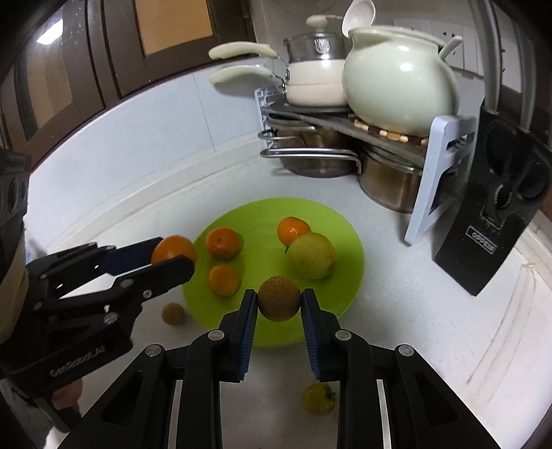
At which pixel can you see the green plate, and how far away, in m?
(343, 223), 0.265 m

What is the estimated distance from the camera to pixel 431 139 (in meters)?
0.139

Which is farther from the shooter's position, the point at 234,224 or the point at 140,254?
the point at 234,224

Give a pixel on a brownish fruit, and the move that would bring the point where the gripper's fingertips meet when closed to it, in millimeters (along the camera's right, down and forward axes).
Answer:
[279,298], offset (-1, -5, -22)

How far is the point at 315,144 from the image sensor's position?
335 mm

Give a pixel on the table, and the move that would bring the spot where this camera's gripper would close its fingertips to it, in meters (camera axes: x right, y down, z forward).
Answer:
(414, 311), offset (0.144, 0.043, 0.057)

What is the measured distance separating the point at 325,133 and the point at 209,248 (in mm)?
254

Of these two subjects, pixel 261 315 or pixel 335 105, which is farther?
pixel 335 105

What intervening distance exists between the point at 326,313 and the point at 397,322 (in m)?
0.146

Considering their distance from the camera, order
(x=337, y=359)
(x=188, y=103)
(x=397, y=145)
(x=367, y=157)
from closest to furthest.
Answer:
(x=337, y=359) → (x=397, y=145) → (x=367, y=157) → (x=188, y=103)

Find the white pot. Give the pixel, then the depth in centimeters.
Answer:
(397, 83), 14.5 centimeters

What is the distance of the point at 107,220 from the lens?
0.390m

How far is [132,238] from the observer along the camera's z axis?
1.150ft

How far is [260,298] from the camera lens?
112 millimetres

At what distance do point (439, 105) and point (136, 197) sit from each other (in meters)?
0.560

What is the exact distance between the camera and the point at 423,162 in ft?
0.545

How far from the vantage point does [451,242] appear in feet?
0.616

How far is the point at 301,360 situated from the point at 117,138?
1.671 feet

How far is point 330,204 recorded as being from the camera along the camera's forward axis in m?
0.330

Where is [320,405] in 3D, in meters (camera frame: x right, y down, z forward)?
(0.032, 0.131, 0.126)

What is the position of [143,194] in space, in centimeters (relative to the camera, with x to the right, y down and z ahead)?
(-31.3, -9.7, 41.2)
